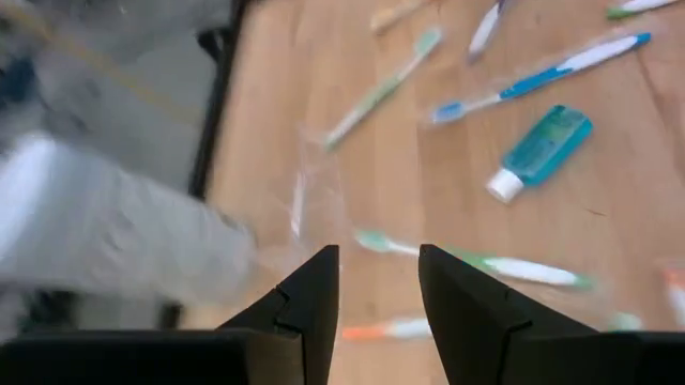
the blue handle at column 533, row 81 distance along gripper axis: 0.227 meters
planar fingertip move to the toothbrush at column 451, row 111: 0.091 meters to the right, 0.018 meters up
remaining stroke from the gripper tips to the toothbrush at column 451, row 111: 0.247 meters
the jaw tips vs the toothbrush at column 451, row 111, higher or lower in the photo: Lower
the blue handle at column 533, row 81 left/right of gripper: Right
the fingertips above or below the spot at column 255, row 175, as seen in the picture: Below
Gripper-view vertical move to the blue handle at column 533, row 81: Up
